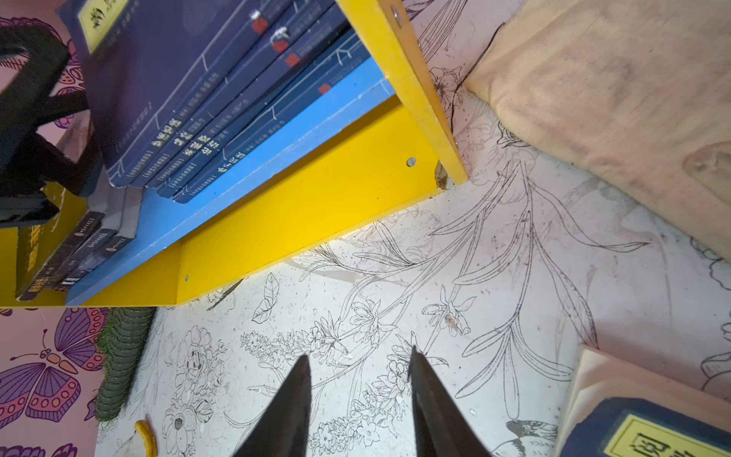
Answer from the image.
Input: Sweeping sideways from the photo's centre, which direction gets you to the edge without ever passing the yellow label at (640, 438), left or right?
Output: left
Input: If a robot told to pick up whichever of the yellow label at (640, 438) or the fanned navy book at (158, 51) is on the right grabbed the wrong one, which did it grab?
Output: the fanned navy book
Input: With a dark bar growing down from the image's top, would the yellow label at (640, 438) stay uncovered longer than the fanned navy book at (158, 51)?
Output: yes
